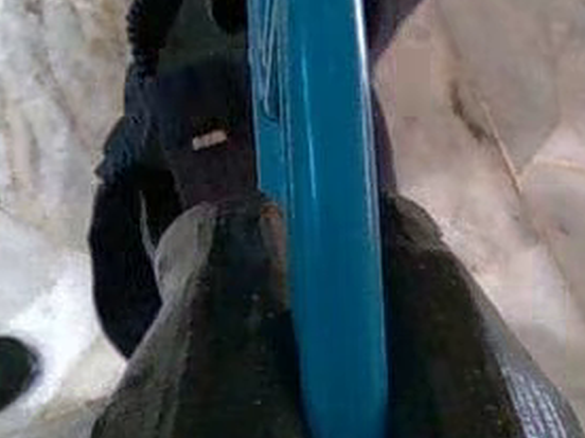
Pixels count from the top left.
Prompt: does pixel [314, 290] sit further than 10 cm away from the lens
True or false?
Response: False.

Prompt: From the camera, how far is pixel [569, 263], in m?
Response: About 0.857 m.

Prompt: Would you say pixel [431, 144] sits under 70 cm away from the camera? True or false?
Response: False.

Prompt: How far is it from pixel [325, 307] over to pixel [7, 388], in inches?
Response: About 29.1 in.

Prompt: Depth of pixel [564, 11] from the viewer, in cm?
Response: About 98.7 cm.

